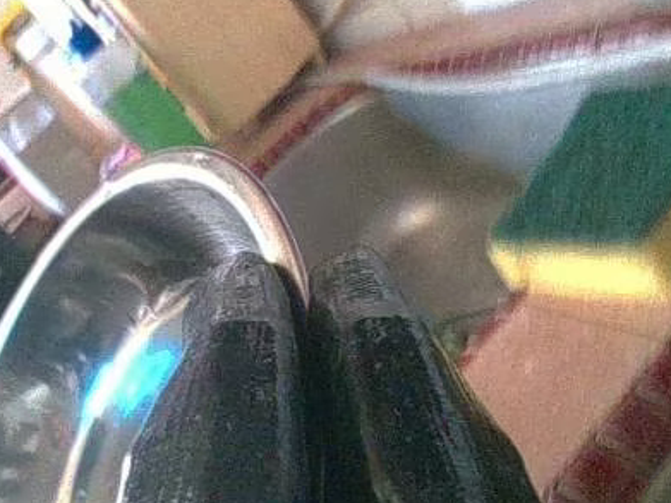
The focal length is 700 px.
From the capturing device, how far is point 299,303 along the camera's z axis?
9.0 cm

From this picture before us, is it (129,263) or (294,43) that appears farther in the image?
(294,43)

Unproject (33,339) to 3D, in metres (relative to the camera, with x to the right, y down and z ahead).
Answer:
(-0.086, 0.025, 0.188)

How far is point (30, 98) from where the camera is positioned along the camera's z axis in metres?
0.958

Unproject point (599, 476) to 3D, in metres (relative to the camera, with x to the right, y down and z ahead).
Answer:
(0.075, 0.065, 0.211)

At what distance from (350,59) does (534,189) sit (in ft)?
1.527

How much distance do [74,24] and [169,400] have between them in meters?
0.631

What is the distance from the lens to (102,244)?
0.579 feet

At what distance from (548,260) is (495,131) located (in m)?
0.293

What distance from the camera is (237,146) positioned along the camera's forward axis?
72.4 centimetres

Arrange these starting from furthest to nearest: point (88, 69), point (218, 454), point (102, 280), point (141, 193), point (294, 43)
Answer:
1. point (294, 43)
2. point (88, 69)
3. point (102, 280)
4. point (141, 193)
5. point (218, 454)

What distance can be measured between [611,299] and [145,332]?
160 millimetres

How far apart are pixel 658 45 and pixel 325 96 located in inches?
14.47

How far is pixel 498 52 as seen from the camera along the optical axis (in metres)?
0.506

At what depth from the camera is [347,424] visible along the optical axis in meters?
0.068

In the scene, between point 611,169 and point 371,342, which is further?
point 611,169

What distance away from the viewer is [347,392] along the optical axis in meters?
0.070

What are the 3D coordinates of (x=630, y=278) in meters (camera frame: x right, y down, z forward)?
(0.096, 0.009, 0.242)

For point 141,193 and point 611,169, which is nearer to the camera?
point 141,193

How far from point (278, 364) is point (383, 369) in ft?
0.034

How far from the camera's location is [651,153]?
0.263 meters

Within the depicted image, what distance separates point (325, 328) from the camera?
8.0 cm

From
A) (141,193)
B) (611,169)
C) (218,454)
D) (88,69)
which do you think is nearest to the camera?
(218,454)
